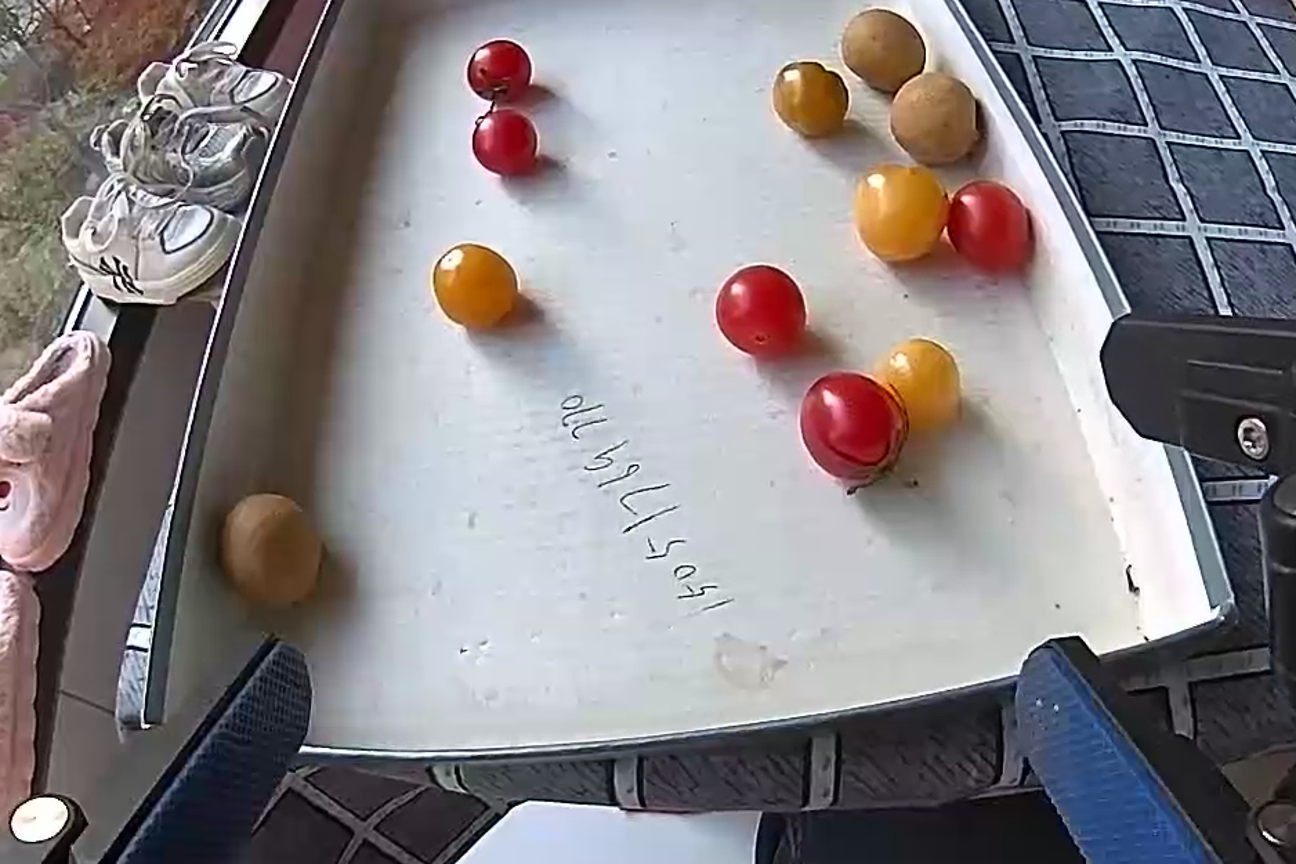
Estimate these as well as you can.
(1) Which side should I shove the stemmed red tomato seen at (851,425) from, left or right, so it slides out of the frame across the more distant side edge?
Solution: right
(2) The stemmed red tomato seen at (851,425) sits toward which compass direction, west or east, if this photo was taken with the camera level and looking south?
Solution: west
